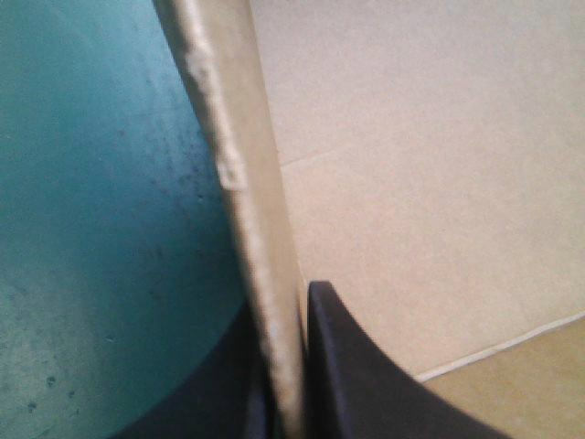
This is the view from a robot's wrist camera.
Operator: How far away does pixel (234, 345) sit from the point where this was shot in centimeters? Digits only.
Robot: 8.6
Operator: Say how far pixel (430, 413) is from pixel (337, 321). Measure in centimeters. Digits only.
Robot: 3.2
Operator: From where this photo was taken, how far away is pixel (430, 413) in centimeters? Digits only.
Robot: 6.3
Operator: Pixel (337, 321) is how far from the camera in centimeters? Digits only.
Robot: 9.3
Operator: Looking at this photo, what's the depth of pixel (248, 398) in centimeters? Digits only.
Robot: 6.8
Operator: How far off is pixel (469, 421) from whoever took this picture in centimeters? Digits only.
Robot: 6.0
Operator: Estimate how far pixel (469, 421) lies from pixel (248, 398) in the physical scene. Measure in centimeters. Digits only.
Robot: 3.1
